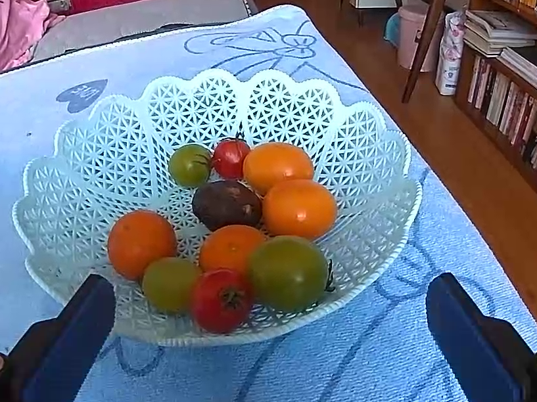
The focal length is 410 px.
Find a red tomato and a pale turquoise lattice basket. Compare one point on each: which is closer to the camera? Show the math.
Red tomato: at (222, 295), depth ~ 15.5 cm
Pale turquoise lattice basket: at (105, 168), depth ~ 25.4 cm
Comparison: 15.5 < 25.4
Closer to the camera: red tomato
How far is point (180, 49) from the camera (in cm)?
47.8
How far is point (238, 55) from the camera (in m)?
0.432
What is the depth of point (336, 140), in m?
0.263
